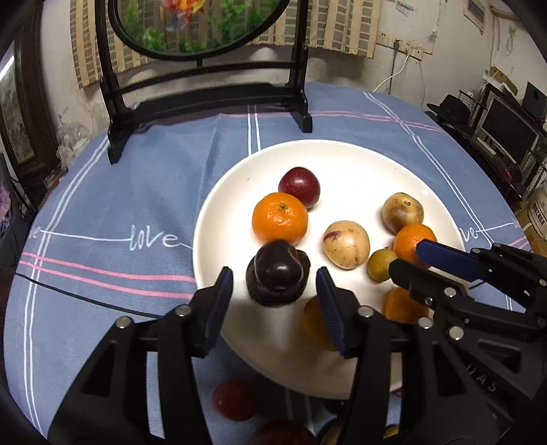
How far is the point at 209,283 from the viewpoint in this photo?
0.133 m

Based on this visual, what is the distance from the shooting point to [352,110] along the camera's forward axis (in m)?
0.374

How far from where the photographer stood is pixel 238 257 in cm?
16.9

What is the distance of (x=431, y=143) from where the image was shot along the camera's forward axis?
1.049ft

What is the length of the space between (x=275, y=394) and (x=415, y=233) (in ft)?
0.542

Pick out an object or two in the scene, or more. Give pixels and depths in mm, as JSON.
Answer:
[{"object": "dark plum", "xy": [277, 270], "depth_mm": 114}, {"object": "white plate", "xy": [239, 191], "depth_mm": 199}, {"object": "red plum", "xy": [299, 186], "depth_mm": 181}, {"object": "pale streaked fruit", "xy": [345, 245], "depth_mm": 151}]

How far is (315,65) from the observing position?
796 mm

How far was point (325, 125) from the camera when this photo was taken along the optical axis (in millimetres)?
334

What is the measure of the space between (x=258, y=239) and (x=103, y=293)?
0.160m

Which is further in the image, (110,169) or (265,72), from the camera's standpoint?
(265,72)

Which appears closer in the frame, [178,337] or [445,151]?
[178,337]

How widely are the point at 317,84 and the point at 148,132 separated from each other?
429 mm

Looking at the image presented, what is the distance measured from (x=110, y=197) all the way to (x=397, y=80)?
4.274 feet

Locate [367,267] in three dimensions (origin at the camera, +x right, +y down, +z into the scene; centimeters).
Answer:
(7.6, 4.1, 15.5)

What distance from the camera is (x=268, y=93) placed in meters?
0.331

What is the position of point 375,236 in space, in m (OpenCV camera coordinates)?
(0.100, 0.019, 0.188)

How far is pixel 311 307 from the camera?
0.384 feet
